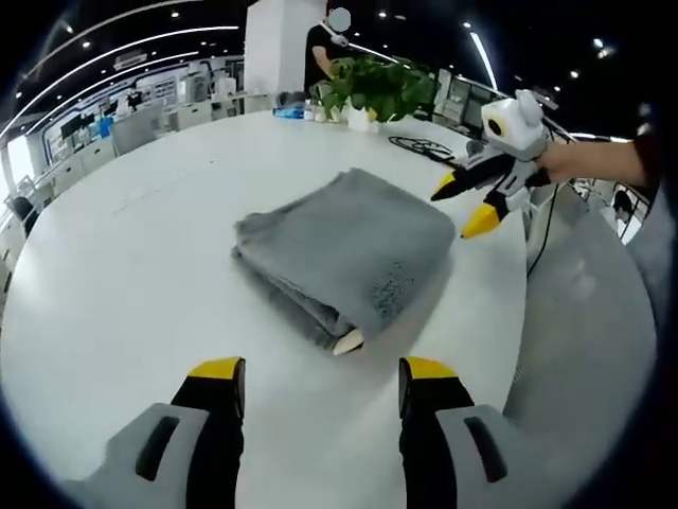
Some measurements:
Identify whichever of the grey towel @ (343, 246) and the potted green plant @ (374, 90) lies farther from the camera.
The potted green plant
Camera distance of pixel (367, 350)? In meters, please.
0.158m
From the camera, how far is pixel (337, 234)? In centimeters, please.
19.7cm
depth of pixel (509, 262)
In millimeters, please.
261mm
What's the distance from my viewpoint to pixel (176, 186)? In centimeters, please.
32.1cm
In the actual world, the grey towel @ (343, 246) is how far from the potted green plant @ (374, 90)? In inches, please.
24.3in
